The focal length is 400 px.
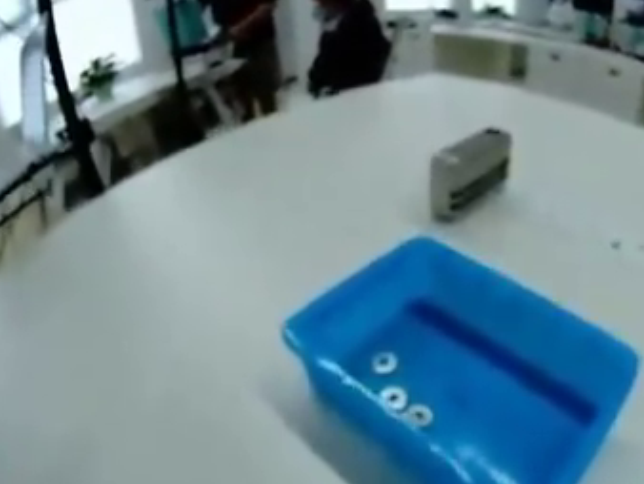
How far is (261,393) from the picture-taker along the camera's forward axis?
0.250 metres

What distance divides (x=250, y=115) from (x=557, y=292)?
2.407 metres

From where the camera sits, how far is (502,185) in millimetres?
438

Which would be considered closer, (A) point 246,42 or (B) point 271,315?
(B) point 271,315

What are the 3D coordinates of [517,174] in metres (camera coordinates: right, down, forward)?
(0.239, -0.095, 0.464)

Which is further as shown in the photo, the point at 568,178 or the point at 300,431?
the point at 568,178

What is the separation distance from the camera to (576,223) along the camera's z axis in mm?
360

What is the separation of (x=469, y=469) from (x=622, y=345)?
111 mm

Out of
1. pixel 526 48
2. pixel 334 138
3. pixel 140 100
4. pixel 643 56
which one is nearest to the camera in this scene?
pixel 334 138

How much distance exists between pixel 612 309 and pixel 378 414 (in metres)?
0.222

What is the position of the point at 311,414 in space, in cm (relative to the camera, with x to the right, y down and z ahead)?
(-0.9, 10.4, 23.1)

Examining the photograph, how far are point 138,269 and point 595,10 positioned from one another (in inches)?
205.50

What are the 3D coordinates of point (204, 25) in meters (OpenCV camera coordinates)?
(-0.540, -0.949, 1.525)

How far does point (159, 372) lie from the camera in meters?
0.281

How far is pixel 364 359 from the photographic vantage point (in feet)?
0.836

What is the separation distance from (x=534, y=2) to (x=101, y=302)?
5961 millimetres

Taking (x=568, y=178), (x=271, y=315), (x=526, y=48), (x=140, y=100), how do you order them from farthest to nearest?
(x=526, y=48)
(x=140, y=100)
(x=568, y=178)
(x=271, y=315)

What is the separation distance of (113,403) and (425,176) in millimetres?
408

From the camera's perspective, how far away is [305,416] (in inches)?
9.04

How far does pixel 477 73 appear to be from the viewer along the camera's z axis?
3022mm

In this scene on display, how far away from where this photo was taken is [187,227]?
0.462 meters

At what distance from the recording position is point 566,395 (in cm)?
20.1

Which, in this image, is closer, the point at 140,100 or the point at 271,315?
the point at 271,315
